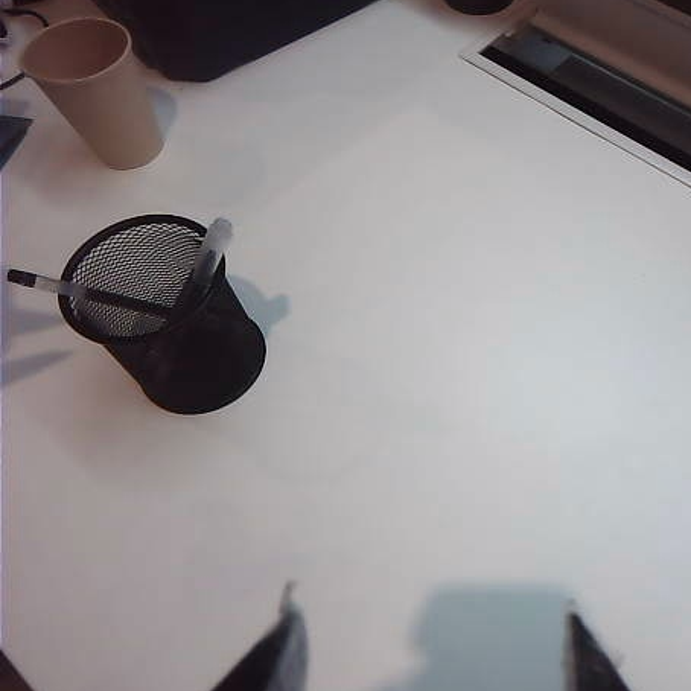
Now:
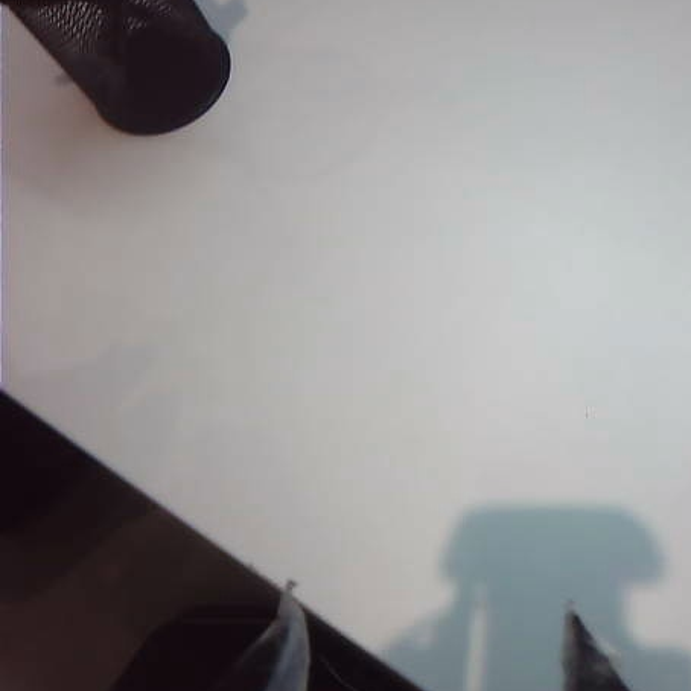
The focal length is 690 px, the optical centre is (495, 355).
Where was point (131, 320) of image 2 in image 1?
[127, 597]
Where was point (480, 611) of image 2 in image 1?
out of view
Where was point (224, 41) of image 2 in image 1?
[262, 334]
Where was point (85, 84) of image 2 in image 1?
[139, 378]
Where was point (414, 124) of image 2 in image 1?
[412, 447]
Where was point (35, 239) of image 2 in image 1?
[60, 496]
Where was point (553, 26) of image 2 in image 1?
[543, 378]
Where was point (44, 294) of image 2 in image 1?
[56, 554]
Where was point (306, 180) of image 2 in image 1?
[309, 484]
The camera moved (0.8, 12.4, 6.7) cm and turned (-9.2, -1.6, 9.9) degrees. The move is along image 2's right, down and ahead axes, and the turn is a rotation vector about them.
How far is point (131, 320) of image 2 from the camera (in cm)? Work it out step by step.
Same point in image 1: (127, 597)
Lens distortion: small
Without the rotation = (127, 597) rotated by (9.2, 1.6, -9.9) degrees = (203, 530)
Disparity in y = 530 − 320 = 210 px
Pixels from centre = 530 − 355 = 175 px
Depth = (focal length × move down − pixels from centre × move ahead) / disparity = (690 × 12.4 − 175 × 6.7) / 210 = (8556 − 1172.5) / 210 = 7383.5 / 210 = 35.2 cm
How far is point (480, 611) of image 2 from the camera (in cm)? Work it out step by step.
Same point in image 1: out of view, so can't triangulate
Estimated depth ≈ 29.2 cm
